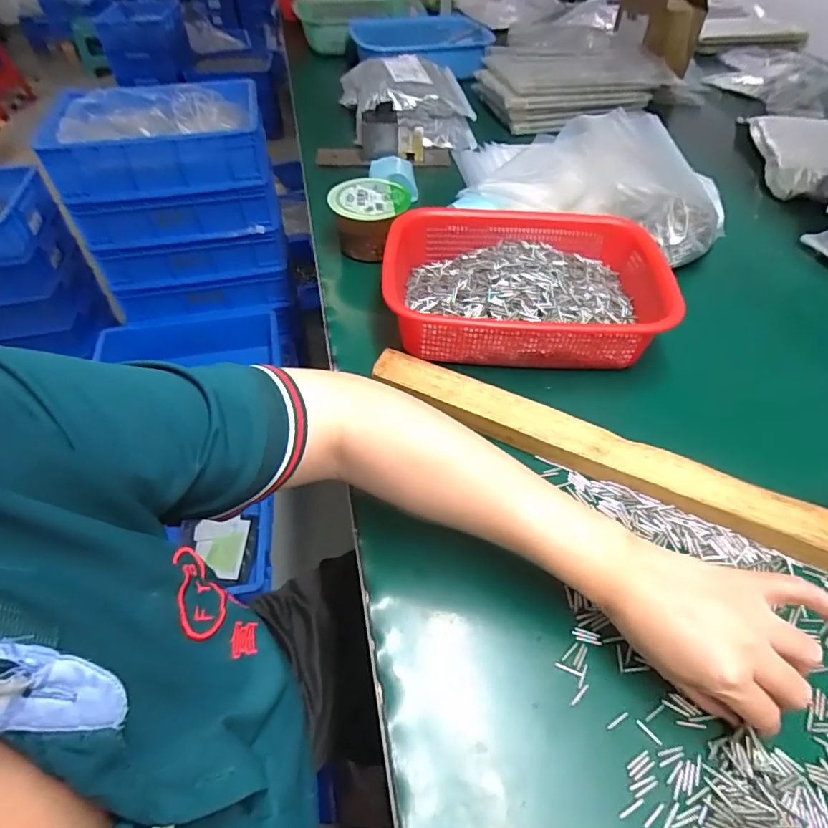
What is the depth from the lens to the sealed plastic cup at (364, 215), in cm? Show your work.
Opposite edges: (369, 177), (369, 263)
Real span across the view ≈ 10.8 cm
Span in pixels = 263 - 177 = 86 px
Focal length ≈ 510 px
Distance = focal length · real span / span in pixels = 510 · 10.8 / 86 = 64.0 cm
